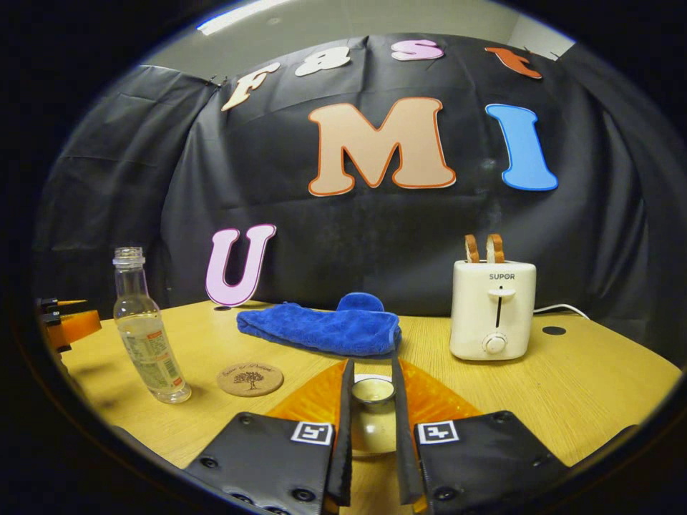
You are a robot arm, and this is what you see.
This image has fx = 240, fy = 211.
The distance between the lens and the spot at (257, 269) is 66.5 cm.
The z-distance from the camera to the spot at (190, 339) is 38.4 cm.
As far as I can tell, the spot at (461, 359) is 29.7 cm from the camera.
